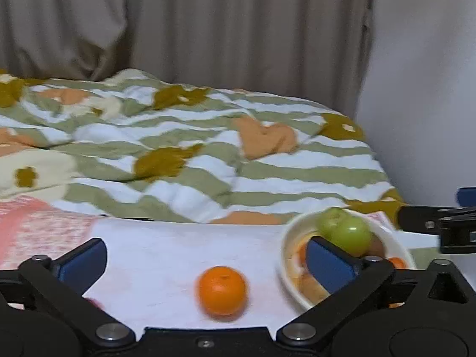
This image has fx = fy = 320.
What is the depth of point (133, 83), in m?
1.276
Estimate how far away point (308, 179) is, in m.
0.866
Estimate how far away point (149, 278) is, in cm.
36.9
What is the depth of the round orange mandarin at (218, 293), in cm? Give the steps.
True size ~ 5.9 cm
Edges: (194, 292), (249, 295)
Apparent size = sqrt((249 - 194)**2 + (295 - 292)**2) = 55 px
Distance = focal length * true size / apparent size = 320 * 5.9 / 55 = 34.3 cm
